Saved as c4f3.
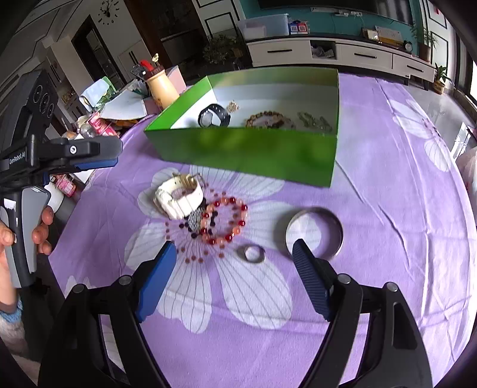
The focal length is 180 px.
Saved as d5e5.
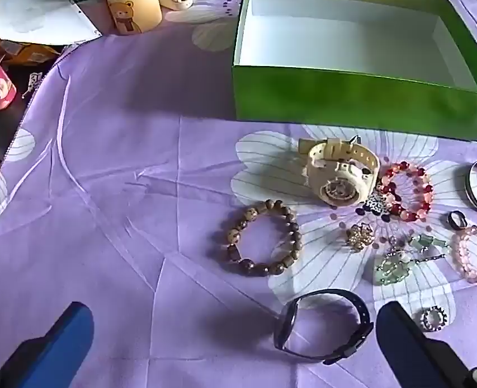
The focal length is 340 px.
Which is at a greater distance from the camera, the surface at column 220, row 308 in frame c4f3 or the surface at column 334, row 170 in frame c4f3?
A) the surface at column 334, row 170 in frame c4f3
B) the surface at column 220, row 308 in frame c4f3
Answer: A) the surface at column 334, row 170 in frame c4f3
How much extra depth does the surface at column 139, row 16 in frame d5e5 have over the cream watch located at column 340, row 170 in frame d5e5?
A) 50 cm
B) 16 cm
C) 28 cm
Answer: B) 16 cm
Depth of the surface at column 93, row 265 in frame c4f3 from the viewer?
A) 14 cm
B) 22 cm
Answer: B) 22 cm
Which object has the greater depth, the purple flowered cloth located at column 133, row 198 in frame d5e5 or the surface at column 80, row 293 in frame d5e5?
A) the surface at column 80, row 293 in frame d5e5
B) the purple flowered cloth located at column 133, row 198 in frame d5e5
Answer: B) the purple flowered cloth located at column 133, row 198 in frame d5e5
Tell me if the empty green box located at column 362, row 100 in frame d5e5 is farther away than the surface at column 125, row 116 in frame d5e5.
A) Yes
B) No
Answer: B) No
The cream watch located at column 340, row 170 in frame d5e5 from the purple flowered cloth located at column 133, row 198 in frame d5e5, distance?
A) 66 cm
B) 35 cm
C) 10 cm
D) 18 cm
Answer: D) 18 cm
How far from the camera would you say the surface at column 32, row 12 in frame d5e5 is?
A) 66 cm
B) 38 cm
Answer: B) 38 cm
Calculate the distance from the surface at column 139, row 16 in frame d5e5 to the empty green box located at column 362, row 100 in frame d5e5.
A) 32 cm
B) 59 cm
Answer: A) 32 cm
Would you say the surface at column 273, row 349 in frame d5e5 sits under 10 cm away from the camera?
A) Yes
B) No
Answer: B) No
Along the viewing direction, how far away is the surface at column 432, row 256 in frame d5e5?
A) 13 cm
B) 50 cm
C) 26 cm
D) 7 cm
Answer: C) 26 cm
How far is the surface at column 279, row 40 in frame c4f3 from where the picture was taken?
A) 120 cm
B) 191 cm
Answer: A) 120 cm
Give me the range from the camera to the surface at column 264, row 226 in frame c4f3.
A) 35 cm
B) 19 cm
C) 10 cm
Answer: B) 19 cm
